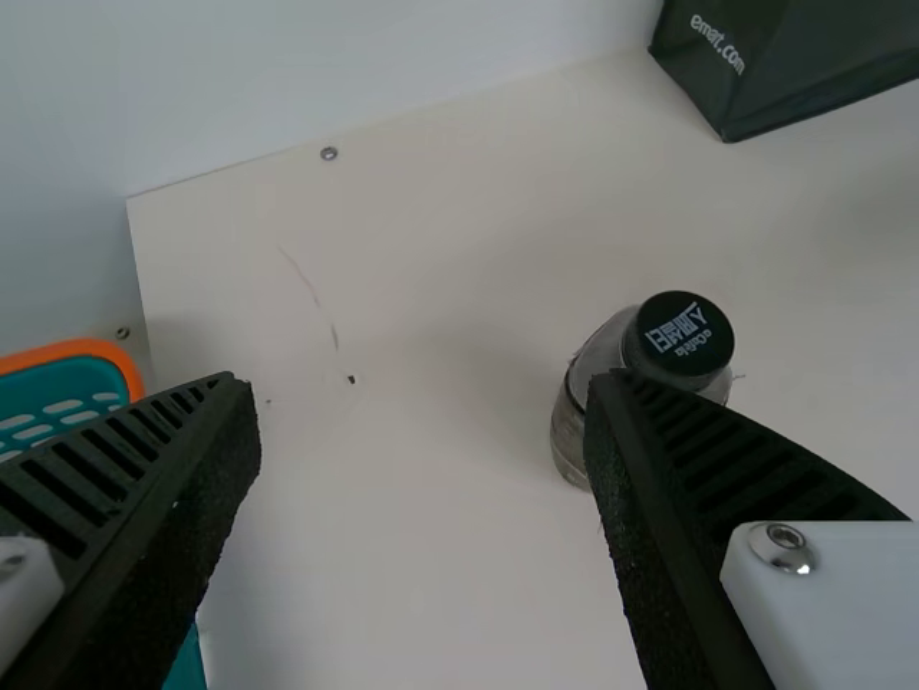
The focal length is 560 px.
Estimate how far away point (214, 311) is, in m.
0.41
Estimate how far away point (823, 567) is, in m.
0.06
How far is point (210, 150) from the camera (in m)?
0.45
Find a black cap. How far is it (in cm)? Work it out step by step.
Location: (678, 344)
Edge pixels: (633, 318), (729, 359)
Size in pixels = √((729 − 633)² + (359 − 318)²) = 104 px
True size ≈ 3.8 cm
Depth = focal length × true size ÷ size in pixels = 560 × 3.8 ÷ 104 = 20.5 cm
